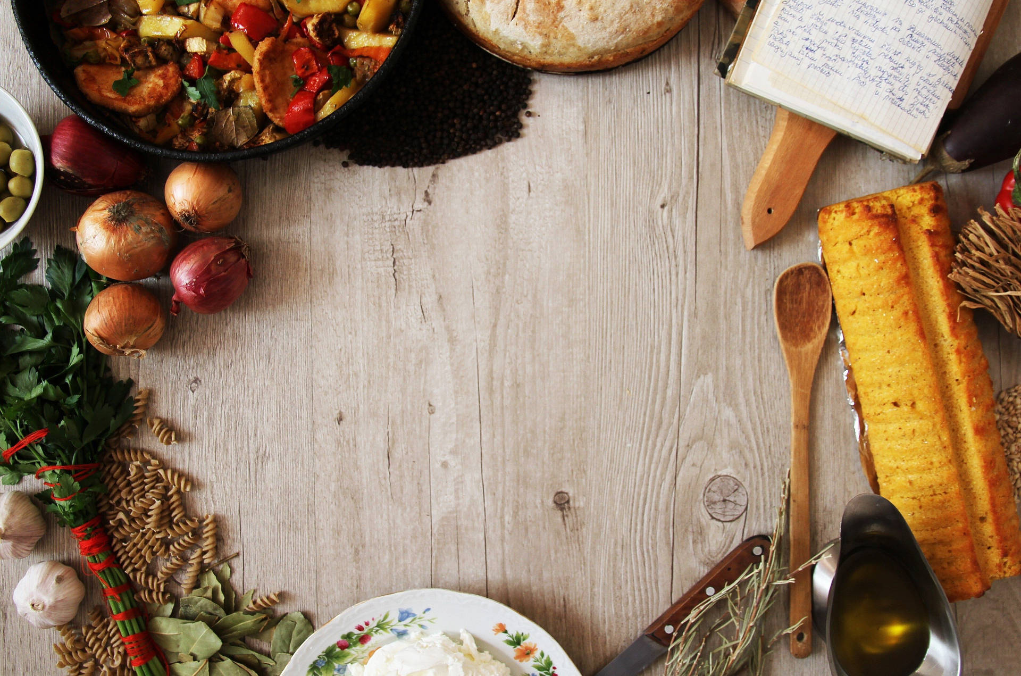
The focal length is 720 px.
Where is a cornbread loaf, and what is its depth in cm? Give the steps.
Position in the image: (898, 387)
Edge pixels: (846, 203), (960, 599)
Apparent size = √((960 − 846)² + (599 − 203)²) = 412 px
Actual size ≈ 29.7 cm
Depth = focal length × actual size / apparent size = 720 × 29.7 / 412 = 51.9 cm
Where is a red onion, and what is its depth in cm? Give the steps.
Position in the image: (89, 159)
Edge pixels: (43, 142), (143, 178)
Apparent size = √((143 − 43)² + (178 − 142)²) = 106 px
Actual size ≈ 7.9 cm
Depth = focal length × actual size / apparent size = 720 × 7.9 / 106 = 53.7 cm
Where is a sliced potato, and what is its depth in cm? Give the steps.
Position in the image: (137, 95)
Edge pixels: (77, 84), (180, 90)
Apparent size = √((180 − 77)² + (90 − 84)²) = 103 px
Actual size ≈ 7.4 cm
Depth = focal length × actual size / apparent size = 720 × 7.4 / 103 = 51.7 cm
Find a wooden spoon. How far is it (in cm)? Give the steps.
Position in the image: (801, 369)
Edge pixels: (801, 654), (804, 263)
Apparent size = √((804 − 801)² + (654 − 263)²) = 391 px
Actual size ≈ 30.4 cm
Depth = focal length × actual size / apparent size = 720 × 30.4 / 391 = 56.0 cm
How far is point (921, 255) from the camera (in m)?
0.526
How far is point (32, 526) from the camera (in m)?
0.571
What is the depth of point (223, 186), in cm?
54.3
